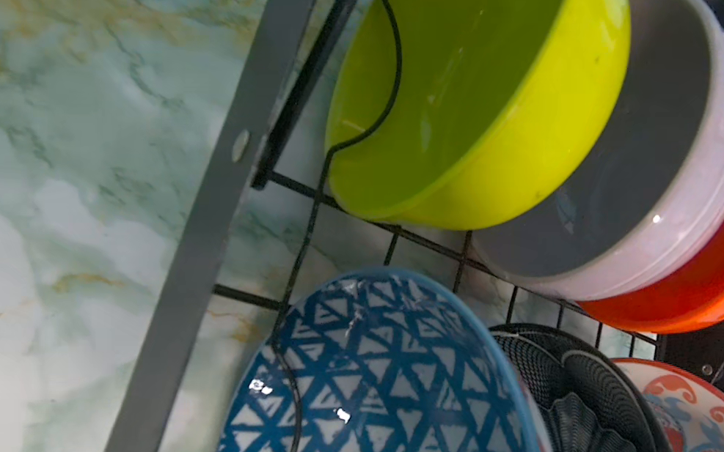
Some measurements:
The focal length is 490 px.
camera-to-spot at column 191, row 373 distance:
0.178 m
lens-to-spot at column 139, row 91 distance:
0.175 m
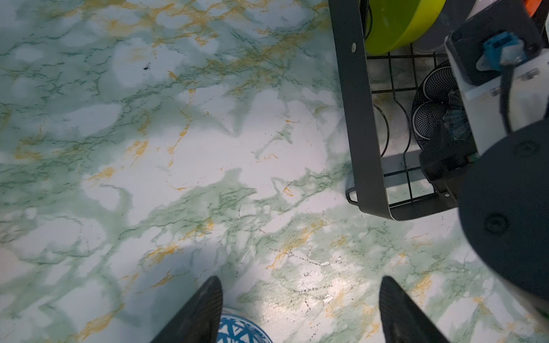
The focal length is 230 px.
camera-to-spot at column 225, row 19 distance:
0.245 m
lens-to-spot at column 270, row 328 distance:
0.252 m
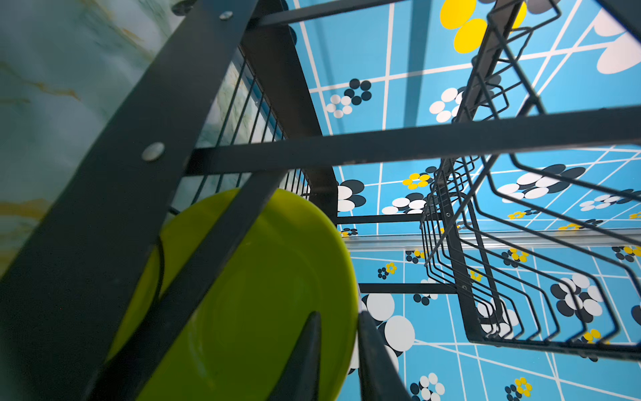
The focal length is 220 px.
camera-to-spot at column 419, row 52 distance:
0.268 m
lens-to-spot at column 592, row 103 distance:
0.310 m
